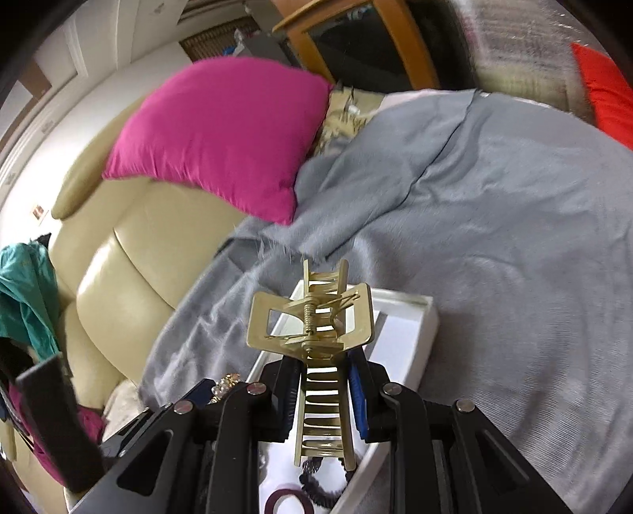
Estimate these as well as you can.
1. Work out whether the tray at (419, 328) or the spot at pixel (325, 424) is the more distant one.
The tray at (419, 328)
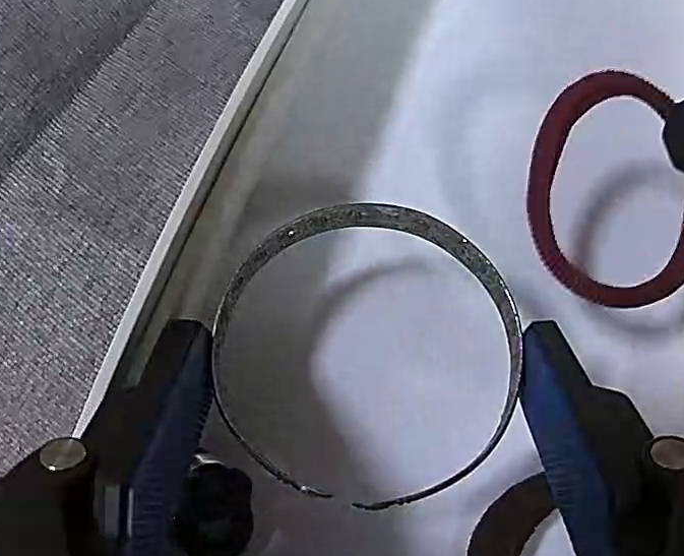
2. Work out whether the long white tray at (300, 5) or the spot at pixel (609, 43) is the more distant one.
The spot at pixel (609, 43)
